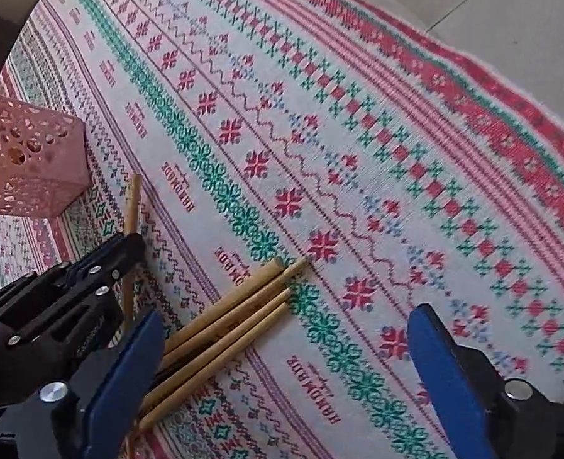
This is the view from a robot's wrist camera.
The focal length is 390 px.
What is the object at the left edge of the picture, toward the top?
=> It is a pink container with a perforated, lace-like pattern.
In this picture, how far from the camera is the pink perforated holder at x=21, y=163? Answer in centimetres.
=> 22.7 cm.
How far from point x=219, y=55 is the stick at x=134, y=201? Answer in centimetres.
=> 10.8 cm.
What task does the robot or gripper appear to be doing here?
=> It seems to be picking up thin items from a cloth, perhaps to put them in a container.
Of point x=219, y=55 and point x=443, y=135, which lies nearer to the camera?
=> Point x=443, y=135.
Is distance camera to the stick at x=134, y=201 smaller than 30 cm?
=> Yes.
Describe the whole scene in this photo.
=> A black and blue gripper is held over a white cloth with red, green and blue patterned bands. Several light brown sticks lie on the cloth, and part of a pink holder with a cut-out pattern shows nearby. A plain greyish surface is visible beyond the cloth's edge.
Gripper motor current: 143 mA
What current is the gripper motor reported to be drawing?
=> 143 mA
